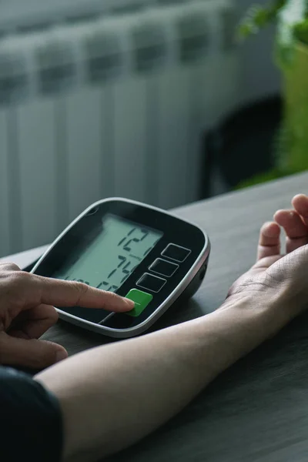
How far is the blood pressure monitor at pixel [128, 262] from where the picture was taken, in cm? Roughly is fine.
83
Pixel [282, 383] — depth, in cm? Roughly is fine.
76
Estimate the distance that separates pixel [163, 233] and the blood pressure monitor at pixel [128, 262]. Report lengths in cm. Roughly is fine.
4
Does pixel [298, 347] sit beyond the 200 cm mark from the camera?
no
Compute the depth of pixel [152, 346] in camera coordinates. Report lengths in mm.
733
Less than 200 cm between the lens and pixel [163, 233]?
yes
